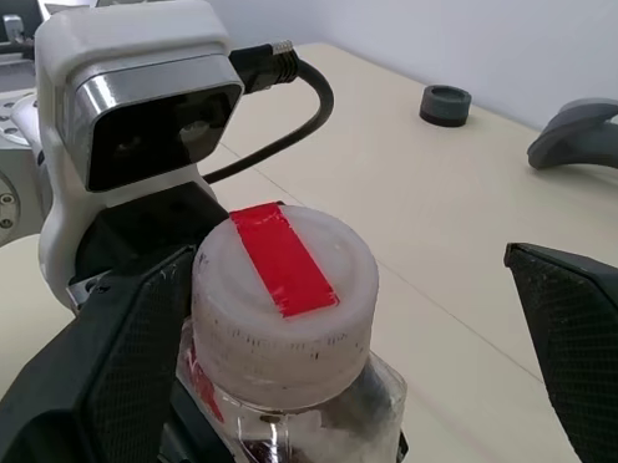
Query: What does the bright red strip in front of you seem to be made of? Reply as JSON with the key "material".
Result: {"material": "tape"}
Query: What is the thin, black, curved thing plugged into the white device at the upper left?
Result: a cable
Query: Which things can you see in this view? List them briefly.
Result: capped clear container, red strip, black cable, white device, black gripper fingers, table, black round object
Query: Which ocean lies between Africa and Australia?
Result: The Indian Ocean lies between Africa and Australia.
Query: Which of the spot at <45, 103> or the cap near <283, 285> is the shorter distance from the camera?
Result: cap near <283, 285>
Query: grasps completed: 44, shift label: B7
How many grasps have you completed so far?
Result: 44 grasps
